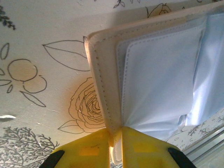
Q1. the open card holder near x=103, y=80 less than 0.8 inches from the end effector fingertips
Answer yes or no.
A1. no

